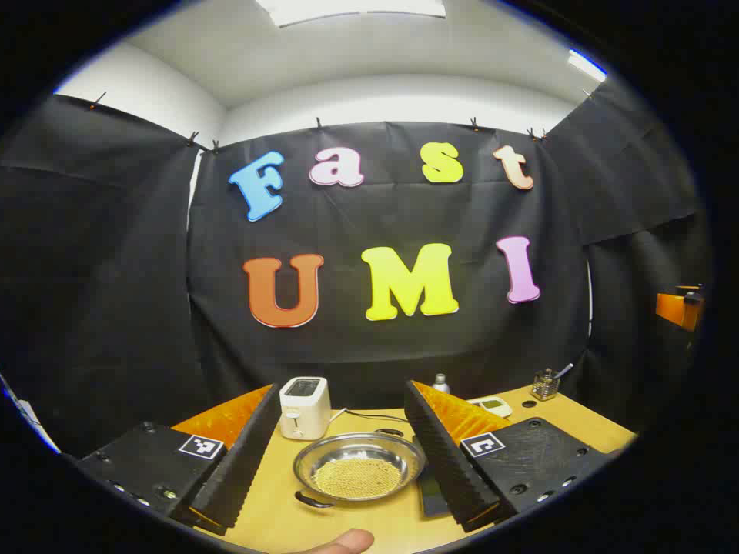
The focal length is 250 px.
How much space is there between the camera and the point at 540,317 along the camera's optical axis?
0.88 m

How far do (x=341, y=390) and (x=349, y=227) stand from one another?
2.382ft

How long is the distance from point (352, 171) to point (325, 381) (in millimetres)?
938

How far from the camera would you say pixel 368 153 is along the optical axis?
3.274ft

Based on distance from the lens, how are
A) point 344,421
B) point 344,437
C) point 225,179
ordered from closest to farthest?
point 344,437
point 344,421
point 225,179

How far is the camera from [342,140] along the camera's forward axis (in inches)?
39.43

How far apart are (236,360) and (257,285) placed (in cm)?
36.2

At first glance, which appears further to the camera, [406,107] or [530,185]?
[406,107]

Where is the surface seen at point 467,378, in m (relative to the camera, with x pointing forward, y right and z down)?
(0.853, 0.401, 0.452)

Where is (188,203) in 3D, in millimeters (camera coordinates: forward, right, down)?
(841, -805, -388)

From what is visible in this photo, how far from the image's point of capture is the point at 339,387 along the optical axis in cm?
84.8

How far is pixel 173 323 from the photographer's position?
2.326 feet

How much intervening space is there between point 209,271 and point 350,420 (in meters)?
0.84

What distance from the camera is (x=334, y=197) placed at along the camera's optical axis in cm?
96.1

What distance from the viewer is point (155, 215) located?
2.185 feet

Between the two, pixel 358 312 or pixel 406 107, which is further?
pixel 406 107

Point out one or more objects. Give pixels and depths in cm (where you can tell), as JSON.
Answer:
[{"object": "wire holder", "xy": [545, 384]}, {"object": "bench", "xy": [387, 531]}, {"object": "pot", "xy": [359, 467], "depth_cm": 39.6}, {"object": "toaster", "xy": [305, 407], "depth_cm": 51.5}]

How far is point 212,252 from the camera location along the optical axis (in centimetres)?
87.5
